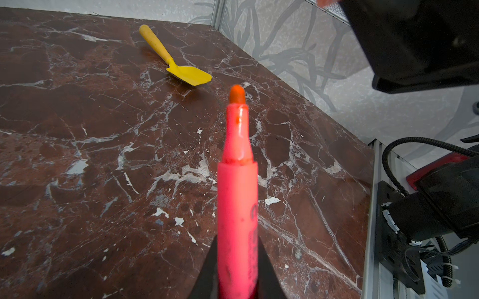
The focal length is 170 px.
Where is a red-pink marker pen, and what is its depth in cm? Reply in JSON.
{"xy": [237, 167], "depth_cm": 5.5}
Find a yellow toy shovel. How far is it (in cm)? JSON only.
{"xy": [193, 76], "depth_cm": 36.1}
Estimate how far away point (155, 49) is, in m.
0.368
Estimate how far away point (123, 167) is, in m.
0.203
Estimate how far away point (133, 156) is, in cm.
21.6
